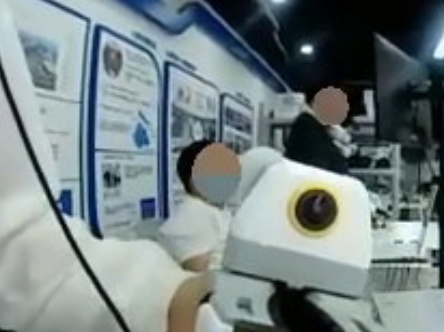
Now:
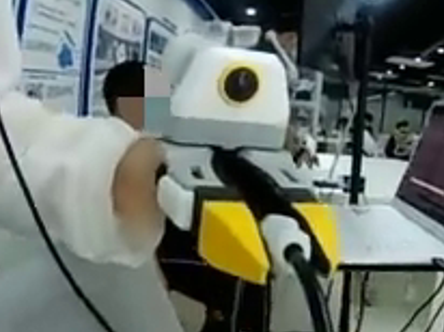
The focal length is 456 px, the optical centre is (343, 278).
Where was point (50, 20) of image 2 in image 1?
[122, 100]
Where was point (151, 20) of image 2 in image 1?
[225, 96]
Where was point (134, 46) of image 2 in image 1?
[210, 123]
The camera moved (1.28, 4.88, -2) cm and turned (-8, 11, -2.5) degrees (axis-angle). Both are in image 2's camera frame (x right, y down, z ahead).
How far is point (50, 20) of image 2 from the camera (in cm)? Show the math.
Same point in image 1: (122, 100)
Lens distortion: too large to triangulate
Depth ≈ 163.6 cm
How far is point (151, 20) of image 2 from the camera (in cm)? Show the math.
Same point in image 1: (225, 96)
Lens distortion: too large to triangulate
Depth ≈ 288.9 cm
